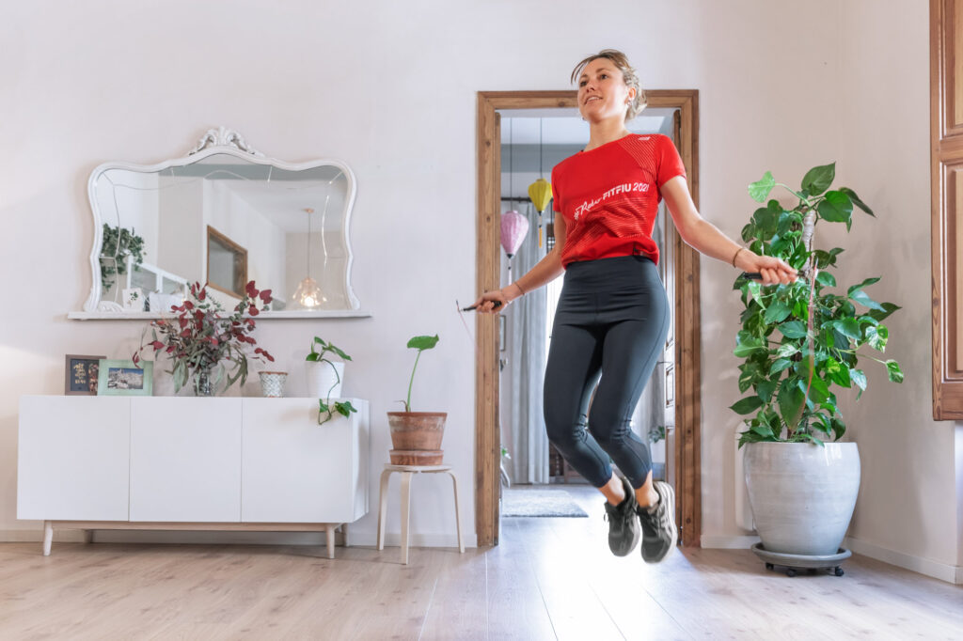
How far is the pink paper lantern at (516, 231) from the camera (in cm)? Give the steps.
Edge pixels: (512, 210), (512, 257)
Real size ≈ 34.6 cm
Apparent size = 257 - 210 = 47 px
Focal length ≈ 880 px
Depth = focal length × real size / apparent size = 880 × 34.6 / 47 = 647.8 cm
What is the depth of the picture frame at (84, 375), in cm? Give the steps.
Edge pixels: (65, 357), (105, 357)
Real size ≈ 17.8 cm
Apparent size = 105 - 65 = 40 px
Depth = focal length × real size / apparent size = 880 × 17.8 / 40 = 391.6 cm
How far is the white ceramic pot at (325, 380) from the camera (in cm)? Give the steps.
Edge pixels: (306, 378), (344, 378)
Real size ≈ 16.3 cm
Apparent size = 344 - 306 = 38 px
Depth = focal length × real size / apparent size = 880 × 16.3 / 38 = 377.5 cm
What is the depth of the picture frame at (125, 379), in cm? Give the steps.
Edge pixels: (97, 377), (152, 379)
Real size ≈ 24.1 cm
Apparent size = √((152 - 97)² + (379 - 377)²) = 55 px
Depth = focal length × real size / apparent size = 880 × 24.1 / 55 = 385.6 cm
